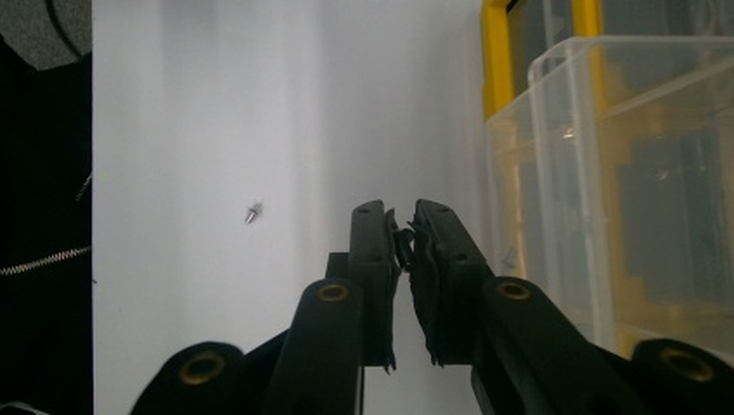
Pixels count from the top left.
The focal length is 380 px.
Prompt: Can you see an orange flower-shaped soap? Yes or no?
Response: no

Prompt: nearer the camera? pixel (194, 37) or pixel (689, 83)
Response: pixel (689, 83)

